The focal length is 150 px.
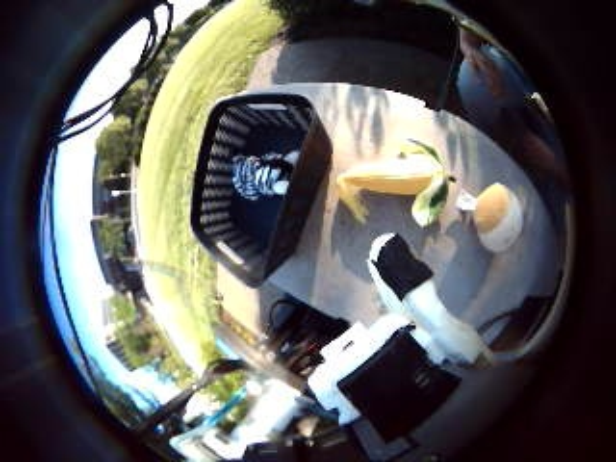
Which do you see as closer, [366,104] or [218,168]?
[366,104]

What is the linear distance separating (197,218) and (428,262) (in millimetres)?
594

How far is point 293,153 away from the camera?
1.008ft

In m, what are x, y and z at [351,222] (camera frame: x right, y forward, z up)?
(0.096, 0.307, 0.010)

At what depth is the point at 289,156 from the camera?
1.012 ft

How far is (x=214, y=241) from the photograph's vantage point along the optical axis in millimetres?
364

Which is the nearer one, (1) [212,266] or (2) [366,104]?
(2) [366,104]

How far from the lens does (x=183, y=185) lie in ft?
5.580

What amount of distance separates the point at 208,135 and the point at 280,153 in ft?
0.626

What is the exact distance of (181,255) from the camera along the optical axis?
213.6 centimetres

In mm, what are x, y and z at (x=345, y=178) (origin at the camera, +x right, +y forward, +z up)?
(71, 257, 90)

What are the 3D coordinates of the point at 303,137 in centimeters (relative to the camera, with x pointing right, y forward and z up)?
(-0.9, 31.1, 21.0)

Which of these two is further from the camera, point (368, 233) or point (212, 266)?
point (212, 266)

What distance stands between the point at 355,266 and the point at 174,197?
3.025 m

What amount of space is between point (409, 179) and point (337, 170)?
0.487ft

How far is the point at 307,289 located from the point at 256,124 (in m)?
0.500

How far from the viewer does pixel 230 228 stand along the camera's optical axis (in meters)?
0.439

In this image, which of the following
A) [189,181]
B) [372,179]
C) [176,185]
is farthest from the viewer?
[176,185]

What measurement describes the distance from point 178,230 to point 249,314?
194.8cm

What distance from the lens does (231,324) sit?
1777 mm

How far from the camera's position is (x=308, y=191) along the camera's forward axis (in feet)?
0.901

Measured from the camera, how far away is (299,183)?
0.221m

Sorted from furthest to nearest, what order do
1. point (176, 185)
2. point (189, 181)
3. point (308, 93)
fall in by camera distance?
1. point (176, 185)
2. point (189, 181)
3. point (308, 93)
